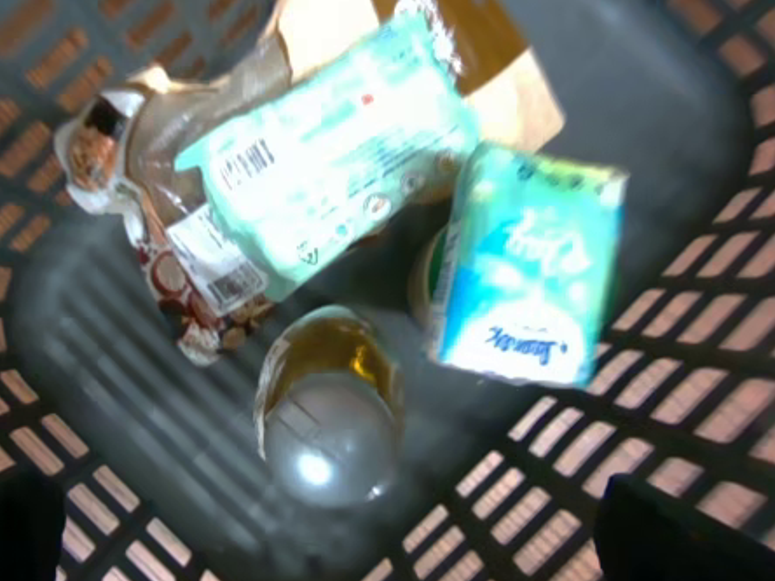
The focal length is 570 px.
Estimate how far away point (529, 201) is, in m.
0.182
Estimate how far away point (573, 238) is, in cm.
18.3
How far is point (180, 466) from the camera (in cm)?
29.3
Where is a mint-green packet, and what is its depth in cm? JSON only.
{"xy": [533, 238], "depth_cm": 18.2}
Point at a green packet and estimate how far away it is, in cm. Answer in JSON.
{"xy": [315, 164], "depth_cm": 24.2}
